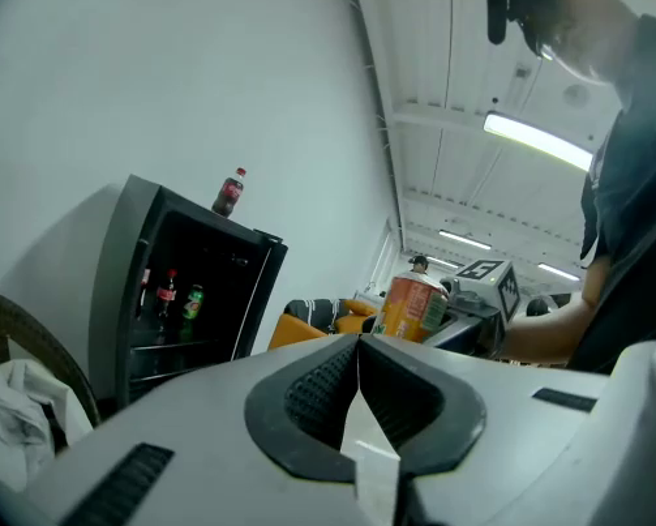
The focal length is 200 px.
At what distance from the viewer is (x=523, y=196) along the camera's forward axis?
191.7 centimetres

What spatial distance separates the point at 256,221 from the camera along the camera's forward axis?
3.589 ft

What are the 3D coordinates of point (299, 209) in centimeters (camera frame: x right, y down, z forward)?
(-21.2, -38.3, 138.8)

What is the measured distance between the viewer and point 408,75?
4.228 ft

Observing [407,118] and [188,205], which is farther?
[407,118]

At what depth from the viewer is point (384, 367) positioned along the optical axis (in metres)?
0.088

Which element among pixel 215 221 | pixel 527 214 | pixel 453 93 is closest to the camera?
pixel 215 221

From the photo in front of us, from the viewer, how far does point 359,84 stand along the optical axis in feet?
4.423

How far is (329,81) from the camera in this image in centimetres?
106.8

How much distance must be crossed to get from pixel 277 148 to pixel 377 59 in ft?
4.182

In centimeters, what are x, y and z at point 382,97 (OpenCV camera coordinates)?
(51.3, -165.9, 152.2)

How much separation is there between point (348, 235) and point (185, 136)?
1911 mm

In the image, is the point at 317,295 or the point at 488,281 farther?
the point at 317,295

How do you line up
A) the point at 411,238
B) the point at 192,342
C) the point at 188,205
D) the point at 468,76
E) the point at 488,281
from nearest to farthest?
1. the point at 488,281
2. the point at 188,205
3. the point at 192,342
4. the point at 468,76
5. the point at 411,238

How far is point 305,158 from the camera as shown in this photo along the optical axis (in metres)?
1.237

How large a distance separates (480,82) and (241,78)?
189.1 cm

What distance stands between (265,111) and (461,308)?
1.153m

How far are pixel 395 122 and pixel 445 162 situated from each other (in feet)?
3.281

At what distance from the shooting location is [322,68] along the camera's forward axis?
3.153 ft

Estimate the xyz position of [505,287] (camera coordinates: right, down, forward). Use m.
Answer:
(0.198, 0.034, 0.172)

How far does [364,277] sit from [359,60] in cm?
312.6

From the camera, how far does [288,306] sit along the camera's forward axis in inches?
63.56

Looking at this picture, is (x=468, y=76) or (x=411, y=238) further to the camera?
(x=411, y=238)
